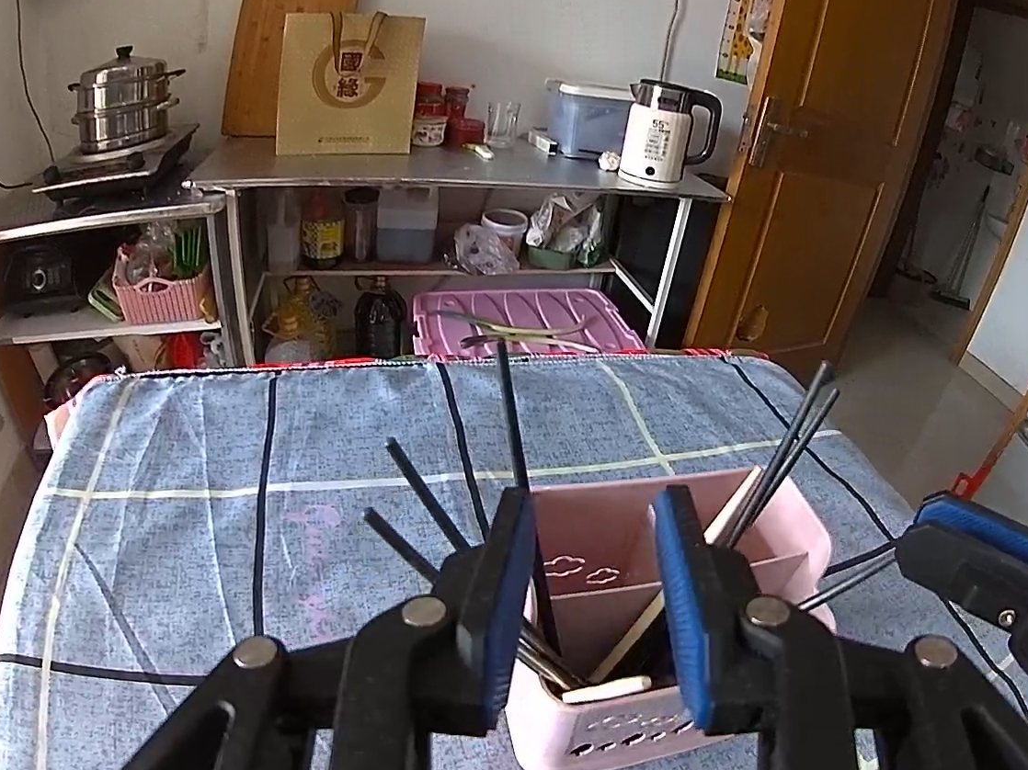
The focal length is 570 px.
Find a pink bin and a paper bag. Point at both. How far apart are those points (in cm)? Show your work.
Pink bin: pixel (597, 329), depth ~ 141.8 cm
Paper bag: pixel (347, 76), depth ~ 100.8 cm
Difference across the image ~ 74.3 cm
Depth difference = 141.8 - 100.8 = 41.0 cm
Total distance = sqrt(difference across the image**2 + depth difference**2) = sqrt(74.3**2 + 41.0**2) = 84.9 cm
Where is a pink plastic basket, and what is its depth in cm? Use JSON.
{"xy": [157, 300], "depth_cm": 89.8}
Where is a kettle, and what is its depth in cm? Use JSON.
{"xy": [657, 130], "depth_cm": 115.5}
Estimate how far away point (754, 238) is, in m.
1.436
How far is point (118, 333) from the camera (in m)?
0.892
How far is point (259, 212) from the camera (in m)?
1.156
